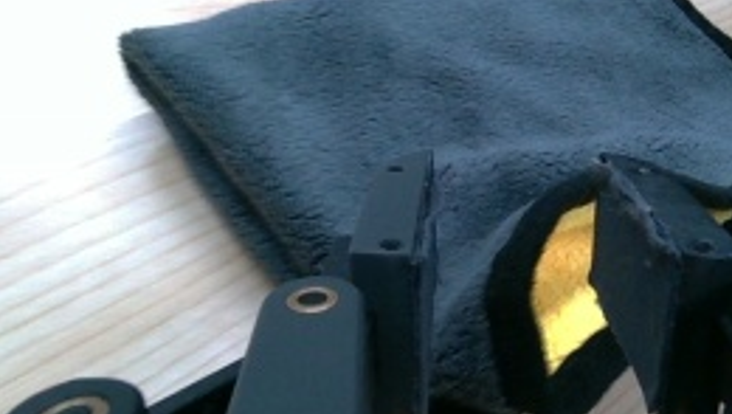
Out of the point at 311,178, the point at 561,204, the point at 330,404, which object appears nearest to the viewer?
the point at 330,404

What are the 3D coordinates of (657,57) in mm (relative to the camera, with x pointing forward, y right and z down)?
(208, 106, -54)

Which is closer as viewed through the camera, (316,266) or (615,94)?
(316,266)

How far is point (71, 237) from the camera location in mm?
161

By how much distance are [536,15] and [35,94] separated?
15.9cm

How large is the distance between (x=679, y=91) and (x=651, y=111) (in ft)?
0.06

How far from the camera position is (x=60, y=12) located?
0.22 meters

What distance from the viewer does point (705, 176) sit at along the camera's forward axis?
167 mm

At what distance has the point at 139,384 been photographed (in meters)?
0.14

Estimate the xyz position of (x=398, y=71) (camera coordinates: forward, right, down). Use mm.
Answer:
(178, 10, -39)

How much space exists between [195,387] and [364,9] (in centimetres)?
14.0

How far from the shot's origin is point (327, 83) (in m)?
0.17

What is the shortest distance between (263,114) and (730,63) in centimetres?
17.4

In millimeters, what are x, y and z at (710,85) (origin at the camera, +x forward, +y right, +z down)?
(206, 125, -44)

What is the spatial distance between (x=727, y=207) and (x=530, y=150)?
0.06 metres

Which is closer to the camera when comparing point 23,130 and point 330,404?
point 330,404

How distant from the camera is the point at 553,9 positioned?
210mm

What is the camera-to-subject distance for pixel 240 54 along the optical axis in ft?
0.57

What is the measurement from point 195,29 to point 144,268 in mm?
68

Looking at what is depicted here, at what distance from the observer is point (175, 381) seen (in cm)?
13.9

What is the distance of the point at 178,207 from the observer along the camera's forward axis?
0.559ft

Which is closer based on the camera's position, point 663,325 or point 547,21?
point 663,325

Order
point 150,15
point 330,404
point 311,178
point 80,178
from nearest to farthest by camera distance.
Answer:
point 330,404 < point 311,178 < point 80,178 < point 150,15
